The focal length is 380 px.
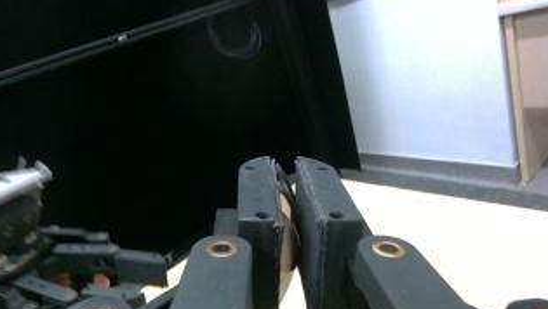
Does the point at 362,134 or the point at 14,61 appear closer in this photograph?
the point at 14,61

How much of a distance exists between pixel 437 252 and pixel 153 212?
1.218 metres

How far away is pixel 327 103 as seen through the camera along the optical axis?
1790 mm

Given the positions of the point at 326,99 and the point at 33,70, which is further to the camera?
the point at 326,99

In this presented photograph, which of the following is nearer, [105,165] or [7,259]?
[7,259]

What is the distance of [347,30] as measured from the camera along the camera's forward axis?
1818 millimetres

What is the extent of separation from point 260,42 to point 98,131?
0.806 m

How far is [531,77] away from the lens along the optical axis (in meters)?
1.373

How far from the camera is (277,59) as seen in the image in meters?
1.774

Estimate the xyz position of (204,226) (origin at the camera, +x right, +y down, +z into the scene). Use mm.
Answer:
(-312, 323, 1663)

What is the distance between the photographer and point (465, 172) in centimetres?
167.6

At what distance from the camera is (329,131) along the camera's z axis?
1.854m

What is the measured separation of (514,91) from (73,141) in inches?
61.77

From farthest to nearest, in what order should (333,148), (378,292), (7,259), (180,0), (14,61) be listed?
(333,148)
(180,0)
(14,61)
(7,259)
(378,292)

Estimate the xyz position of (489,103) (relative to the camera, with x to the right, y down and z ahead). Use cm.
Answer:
(82.3, -19.5, 149.8)

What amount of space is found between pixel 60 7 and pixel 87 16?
8.7cm

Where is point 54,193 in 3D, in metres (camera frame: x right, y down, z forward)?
(-0.745, 0.133, 1.231)

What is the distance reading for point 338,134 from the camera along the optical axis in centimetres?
183.7

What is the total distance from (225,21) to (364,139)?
0.955m

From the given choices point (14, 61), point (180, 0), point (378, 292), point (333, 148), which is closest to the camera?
point (378, 292)

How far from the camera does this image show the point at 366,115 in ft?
6.430

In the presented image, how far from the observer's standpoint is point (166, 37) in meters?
1.436

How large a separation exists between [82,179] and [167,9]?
27.81 inches
